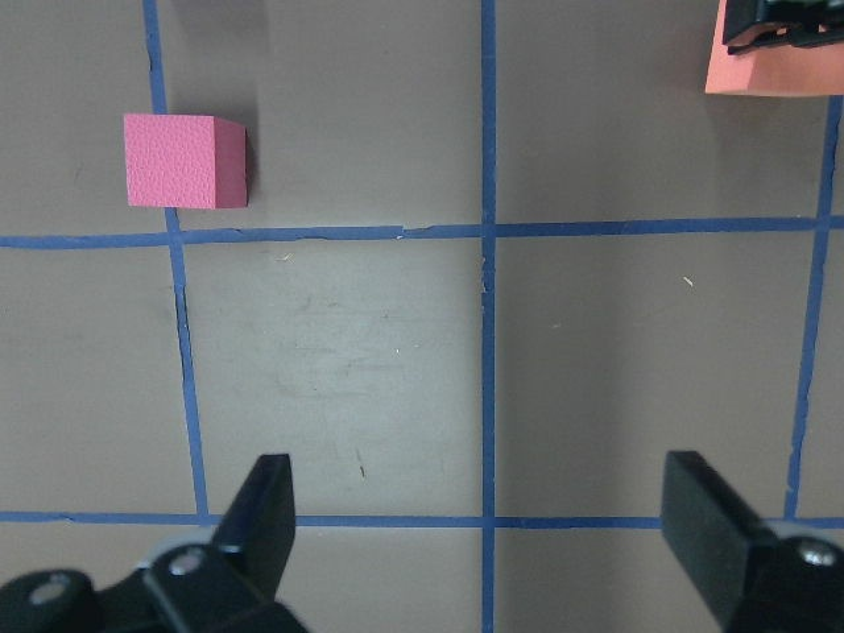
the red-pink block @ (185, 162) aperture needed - 3.2 inches
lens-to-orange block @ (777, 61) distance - 14.4 inches
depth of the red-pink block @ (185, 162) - 15.8 inches
